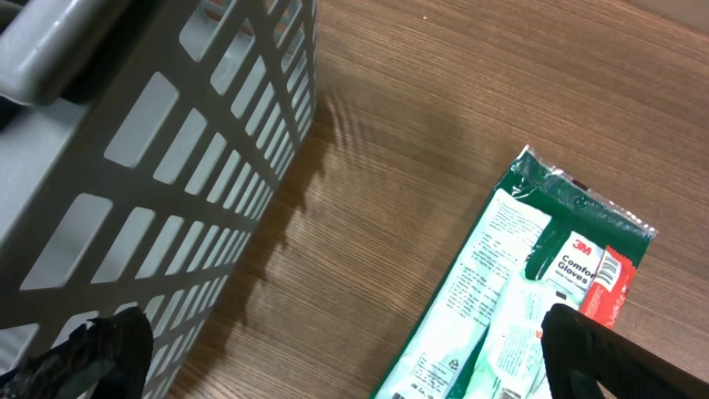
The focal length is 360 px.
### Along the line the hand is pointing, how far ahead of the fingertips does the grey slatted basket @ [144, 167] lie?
0.046 m

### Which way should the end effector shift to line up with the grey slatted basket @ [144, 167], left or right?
left

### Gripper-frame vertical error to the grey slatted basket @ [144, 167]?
0.028 m up

